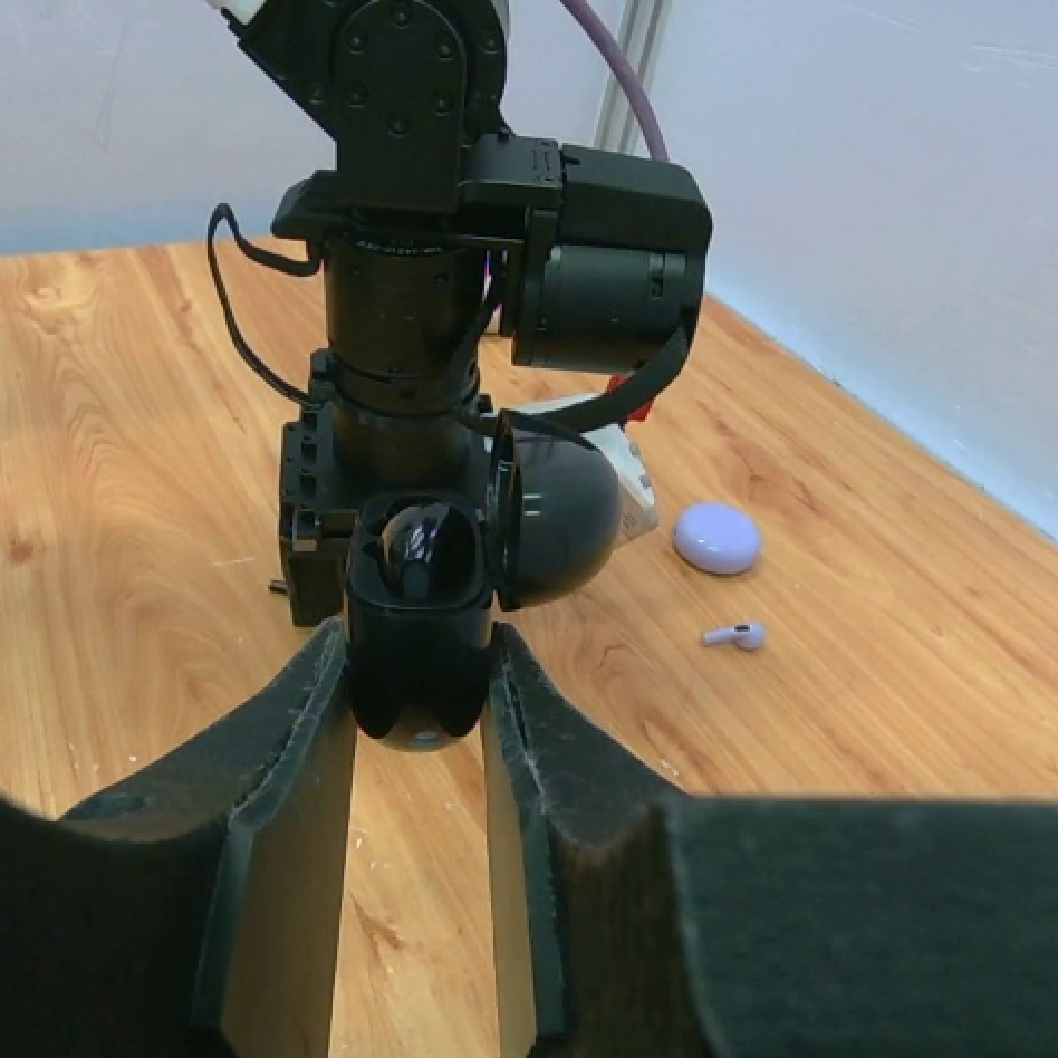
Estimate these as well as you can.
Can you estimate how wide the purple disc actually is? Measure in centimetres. ~4.8 cm
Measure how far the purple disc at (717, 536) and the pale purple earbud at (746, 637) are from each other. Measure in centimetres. ~6.7 cm
